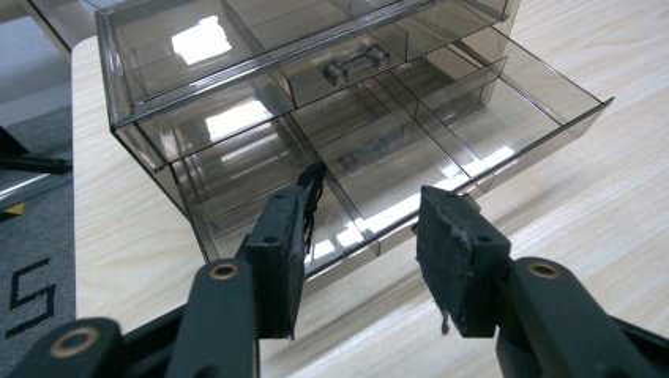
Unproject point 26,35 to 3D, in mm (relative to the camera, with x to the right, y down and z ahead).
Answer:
(-1285, -643, 1419)

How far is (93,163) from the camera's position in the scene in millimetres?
283

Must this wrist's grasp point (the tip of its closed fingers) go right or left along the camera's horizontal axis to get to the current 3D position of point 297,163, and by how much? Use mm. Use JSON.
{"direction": "left", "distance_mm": 37}

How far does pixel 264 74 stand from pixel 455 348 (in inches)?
6.57

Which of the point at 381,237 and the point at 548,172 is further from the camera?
the point at 548,172

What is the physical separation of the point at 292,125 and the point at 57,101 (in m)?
1.497

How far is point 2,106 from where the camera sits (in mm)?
1283

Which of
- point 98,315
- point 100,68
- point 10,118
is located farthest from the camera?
point 10,118

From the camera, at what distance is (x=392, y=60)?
0.620ft

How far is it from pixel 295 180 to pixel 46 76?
1604 millimetres

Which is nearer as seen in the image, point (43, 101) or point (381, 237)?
point (381, 237)

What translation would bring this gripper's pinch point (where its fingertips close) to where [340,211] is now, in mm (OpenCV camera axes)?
(-6, 7, 112)

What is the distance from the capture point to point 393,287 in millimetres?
197

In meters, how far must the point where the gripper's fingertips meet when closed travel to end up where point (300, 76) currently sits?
0.090

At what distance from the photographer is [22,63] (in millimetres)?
1346

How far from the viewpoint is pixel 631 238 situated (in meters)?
0.203

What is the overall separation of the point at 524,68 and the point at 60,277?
1.157 meters

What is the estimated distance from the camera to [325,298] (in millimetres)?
197

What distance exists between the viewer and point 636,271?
0.191 metres

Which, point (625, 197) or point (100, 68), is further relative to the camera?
point (100, 68)

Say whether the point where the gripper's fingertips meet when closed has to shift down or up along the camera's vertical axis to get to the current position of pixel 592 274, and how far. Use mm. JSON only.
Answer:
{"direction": "down", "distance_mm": 41}

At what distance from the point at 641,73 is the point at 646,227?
167 mm

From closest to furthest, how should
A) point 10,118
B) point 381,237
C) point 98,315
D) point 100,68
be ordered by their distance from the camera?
point 381,237 → point 98,315 → point 100,68 → point 10,118

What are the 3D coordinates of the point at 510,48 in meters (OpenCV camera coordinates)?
(0.111, -0.090, 0.216)

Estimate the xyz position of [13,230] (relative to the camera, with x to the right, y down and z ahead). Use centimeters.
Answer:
(-97.3, 12.5, 103.0)

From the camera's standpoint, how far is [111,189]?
0.864 feet

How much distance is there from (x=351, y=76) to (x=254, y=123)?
2.25 inches
